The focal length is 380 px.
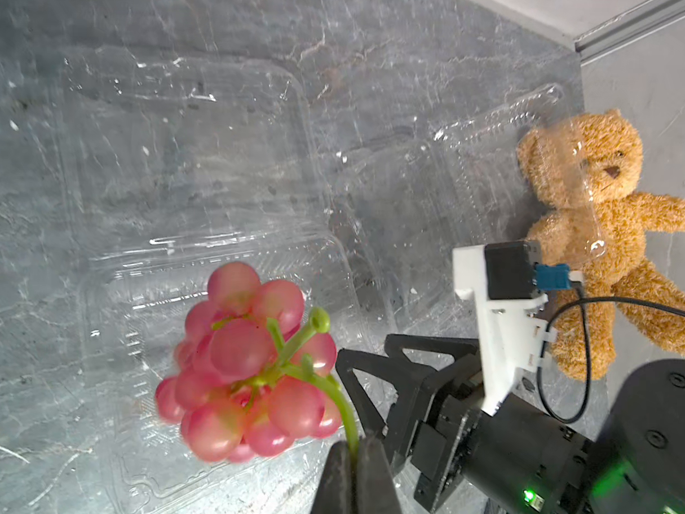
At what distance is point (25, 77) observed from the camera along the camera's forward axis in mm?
248

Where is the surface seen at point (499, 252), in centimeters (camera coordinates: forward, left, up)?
(20.8, -8.8, 0.3)

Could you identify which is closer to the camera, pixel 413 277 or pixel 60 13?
pixel 60 13

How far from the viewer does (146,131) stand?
0.920 ft

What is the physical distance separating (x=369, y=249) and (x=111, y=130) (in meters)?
0.227

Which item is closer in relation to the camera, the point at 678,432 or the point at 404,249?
the point at 678,432

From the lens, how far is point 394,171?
0.394 metres

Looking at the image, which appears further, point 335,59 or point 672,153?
point 672,153

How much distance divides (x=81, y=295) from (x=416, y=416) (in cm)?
22.6

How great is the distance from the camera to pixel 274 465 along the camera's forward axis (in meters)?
0.314

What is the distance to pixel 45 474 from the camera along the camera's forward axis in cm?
24.3

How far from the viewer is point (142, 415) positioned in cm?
27.0

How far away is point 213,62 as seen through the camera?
0.306m

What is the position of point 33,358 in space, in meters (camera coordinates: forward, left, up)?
(0.243, 0.191, -0.059)

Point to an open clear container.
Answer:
(121, 351)

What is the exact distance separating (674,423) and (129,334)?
29.9 centimetres

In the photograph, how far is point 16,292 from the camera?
24.0 centimetres

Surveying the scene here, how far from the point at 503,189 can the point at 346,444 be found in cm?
46.0
